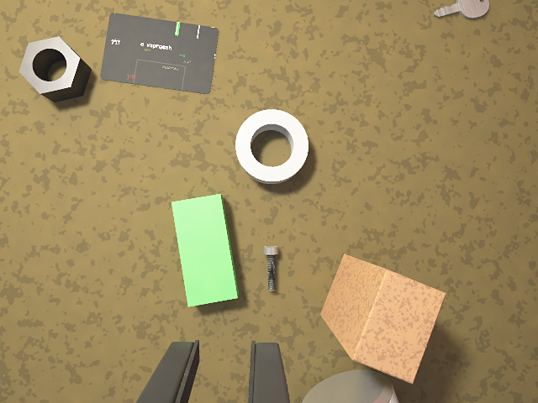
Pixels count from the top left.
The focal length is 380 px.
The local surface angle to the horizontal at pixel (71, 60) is 0°.
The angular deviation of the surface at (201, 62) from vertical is 90°.
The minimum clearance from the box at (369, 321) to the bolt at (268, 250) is 4.0 cm.
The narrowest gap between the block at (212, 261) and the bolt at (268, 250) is 2.2 cm.
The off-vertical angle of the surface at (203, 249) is 90°.
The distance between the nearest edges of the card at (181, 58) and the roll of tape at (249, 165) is 3.9 cm.
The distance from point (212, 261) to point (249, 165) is 7.4 cm.
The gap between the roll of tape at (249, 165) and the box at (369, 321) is 7.2 cm.
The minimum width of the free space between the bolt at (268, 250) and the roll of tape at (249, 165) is 4.8 cm.
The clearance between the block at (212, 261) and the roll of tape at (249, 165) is 2.5 cm.
